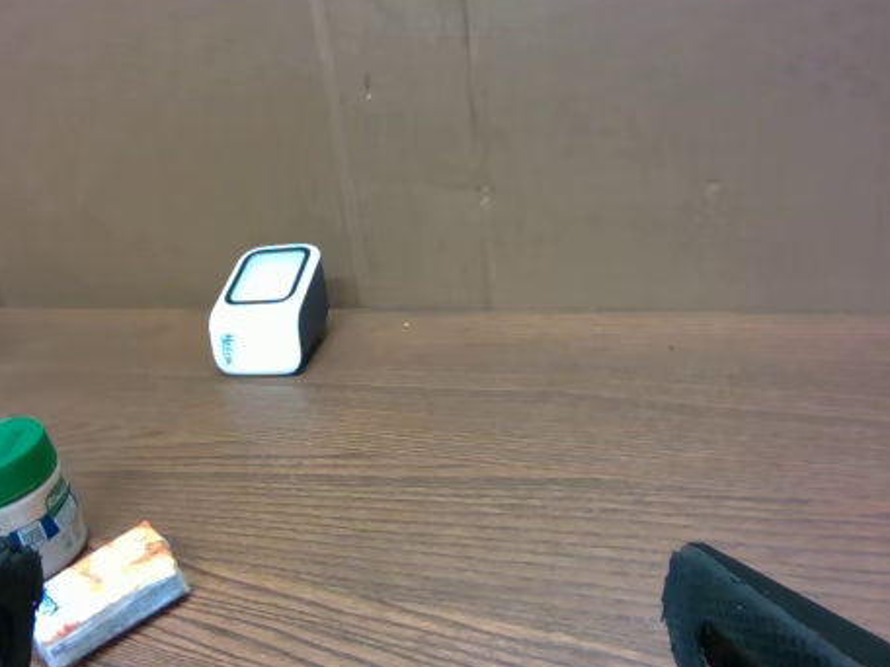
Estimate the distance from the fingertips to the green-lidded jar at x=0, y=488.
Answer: 12.6 inches
